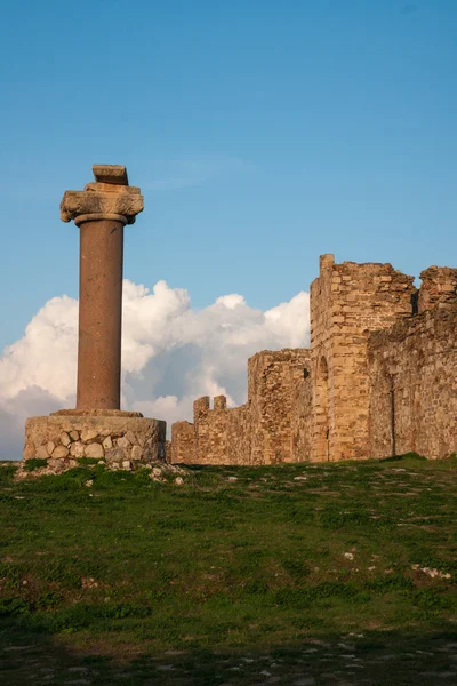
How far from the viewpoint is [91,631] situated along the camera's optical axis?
9.12 m

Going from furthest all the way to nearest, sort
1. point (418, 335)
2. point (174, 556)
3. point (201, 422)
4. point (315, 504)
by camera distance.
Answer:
point (201, 422) > point (418, 335) > point (315, 504) > point (174, 556)

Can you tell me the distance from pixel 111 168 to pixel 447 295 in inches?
412

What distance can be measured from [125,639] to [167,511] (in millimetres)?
4303

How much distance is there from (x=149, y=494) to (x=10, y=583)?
3.73 m

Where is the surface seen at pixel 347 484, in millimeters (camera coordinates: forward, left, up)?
(16375, -2069, -2445)

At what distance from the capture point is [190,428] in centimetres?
4850

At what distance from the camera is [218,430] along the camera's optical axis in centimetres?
4419

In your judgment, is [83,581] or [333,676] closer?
[333,676]

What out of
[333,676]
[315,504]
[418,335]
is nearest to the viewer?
[333,676]

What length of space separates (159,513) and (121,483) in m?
1.65

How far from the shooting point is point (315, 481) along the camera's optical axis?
16562mm

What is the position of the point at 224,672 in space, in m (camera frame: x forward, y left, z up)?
(7.37, 0.03, -2.57)

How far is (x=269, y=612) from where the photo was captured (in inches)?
384

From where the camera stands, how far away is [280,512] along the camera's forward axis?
13320mm

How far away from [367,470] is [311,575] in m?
7.97

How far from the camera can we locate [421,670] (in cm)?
726

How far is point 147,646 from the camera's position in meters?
8.45

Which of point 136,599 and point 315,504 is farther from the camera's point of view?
point 315,504

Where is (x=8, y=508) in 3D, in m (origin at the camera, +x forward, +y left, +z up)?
(12.95, 3.01, -2.26)

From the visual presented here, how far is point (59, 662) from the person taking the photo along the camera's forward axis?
8000mm

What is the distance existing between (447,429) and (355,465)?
258 cm
